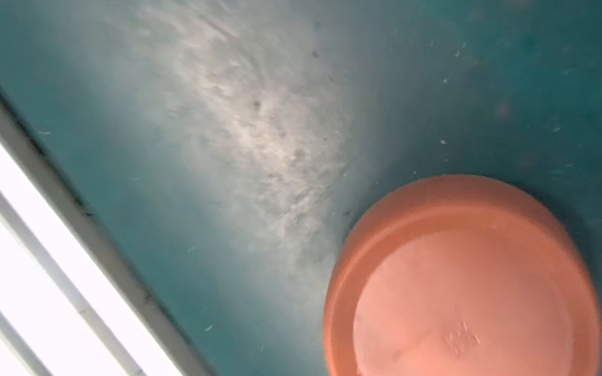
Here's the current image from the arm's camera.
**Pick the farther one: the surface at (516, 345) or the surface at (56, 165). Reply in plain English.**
Of the surface at (516, 345) and the surface at (56, 165), the camera is farther from the surface at (56, 165).

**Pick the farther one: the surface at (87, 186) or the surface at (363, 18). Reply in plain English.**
Of the surface at (87, 186) and the surface at (363, 18), the camera is farther from the surface at (87, 186).

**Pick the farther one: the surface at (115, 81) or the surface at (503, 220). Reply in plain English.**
Of the surface at (115, 81) and the surface at (503, 220), the camera is farther from the surface at (115, 81).

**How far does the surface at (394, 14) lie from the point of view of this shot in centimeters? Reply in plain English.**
From where the picture was taken, the surface at (394, 14) is about 14 centimetres away.

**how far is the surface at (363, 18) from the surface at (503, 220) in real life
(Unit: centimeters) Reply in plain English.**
The segment joining the surface at (503, 220) and the surface at (363, 18) has a length of 7 centimetres.

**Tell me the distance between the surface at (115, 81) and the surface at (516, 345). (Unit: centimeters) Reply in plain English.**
The distance separating the surface at (115, 81) and the surface at (516, 345) is roughly 14 centimetres.

